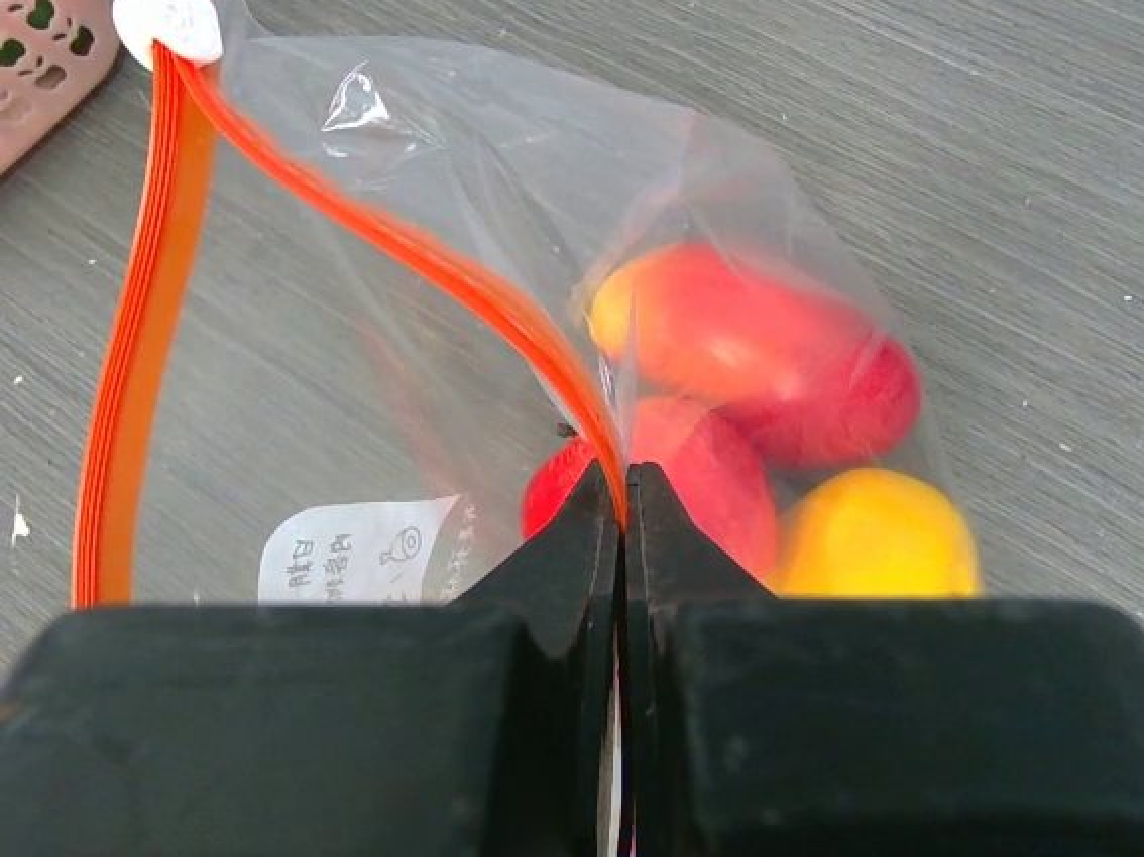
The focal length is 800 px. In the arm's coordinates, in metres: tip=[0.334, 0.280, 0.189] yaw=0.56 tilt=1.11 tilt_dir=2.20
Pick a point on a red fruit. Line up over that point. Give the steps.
Red fruit: pixel (697, 474)
Going straight down, the gripper lands at: (690, 524)
Error right in the picture ≈ 0.008 m
Error up in the picture ≈ 0.009 m
Picture right, in the arm's axes = (cos(yaw), sin(yaw)) = (cos(0.56), sin(0.56)) = (0.847, 0.531)
Picture up, in the arm's axes = (-sin(yaw), cos(yaw)) = (-0.531, 0.847)
Move = error right · picture right + error up · picture up = 0.008 · (0.847, 0.531) + 0.009 · (-0.531, 0.847) = (0.002, 0.012) m
New position = tip + move = (0.334, 0.280) + (0.002, 0.012) = (0.336, 0.292) m
Distance to move = √(0.002² + 0.012²) = 0.012 m
Already lined up (within 0.02 m)? 0.012 < 0.02, so yes
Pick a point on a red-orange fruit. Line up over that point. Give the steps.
Red-orange fruit: pixel (747, 343)
Going straight down, the gripper lands at: (690, 524)
Error right in the picture ≈ 0.024 m
Error up in the picture ≈ 0.056 m
Picture right, in the arm's axes = (cos(yaw), sin(yaw)) = (cos(0.56), sin(0.56)) = (0.847, 0.531)
Picture up, in the arm's axes = (-sin(yaw), cos(yaw)) = (-0.531, 0.847)
Move = error right · picture right + error up · picture up = 0.024 · (0.847, 0.531) + 0.056 · (-0.531, 0.847) = (-0.009, 0.060) m
New position = tip + move = (0.334, 0.280) + (-0.009, 0.060) = (0.325, 0.340) m
Distance to move = √((-0.009)² + 0.060²) = 0.061 m
Already lined up (within 0.02 m)? 0.061 ≥ 0.02, so no
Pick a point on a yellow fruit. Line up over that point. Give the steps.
Yellow fruit: pixel (878, 535)
Going straight down, the gripper lands at: (690, 524)
Error right in the picture ≈ 0.061 m
Error up in the picture ≈ -0.008 m
Picture right, in the arm's axes = (cos(yaw), sin(yaw)) = (cos(0.56), sin(0.56)) = (0.847, 0.531)
Picture up, in the arm's axes = (-sin(yaw), cos(yaw)) = (-0.531, 0.847)
Move = error right · picture right + error up · picture up = 0.061 · (0.847, 0.531) + (-0.008) · (-0.531, 0.847) = (0.056, 0.026) m
New position = tip + move = (0.334, 0.280) + (0.056, 0.026) = (0.390, 0.306) m
Distance to move = √(0.056² + 0.026²) = 0.062 m
Already lined up (within 0.02 m)? 0.062 ≥ 0.02, so no
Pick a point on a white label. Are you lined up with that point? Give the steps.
White label: pixel (364, 545)
Going straight down, the gripper lands at: (690, 524)
Error right in the picture ≈ -0.137 m
Error up in the picture ≈ -0.009 m
Picture right, in the arm's axes = (cos(yaw), sin(yaw)) = (cos(0.56), sin(0.56)) = (0.847, 0.531)
Picture up, in the arm's axes = (-sin(yaw), cos(yaw)) = (-0.531, 0.847)
Move = error right · picture right + error up · picture up = -0.137 · (0.847, 0.531) + (-0.009) · (-0.531, 0.847) = (-0.111, -0.080) m
New position = tip + move = (0.334, 0.280) + (-0.111, -0.080) = (0.223, 0.200) m
Distance to move = √((-0.111)² + (-0.080)²) = 0.137 m
Lined up (within 0.02 m)? 0.137 ≥ 0.02, so no
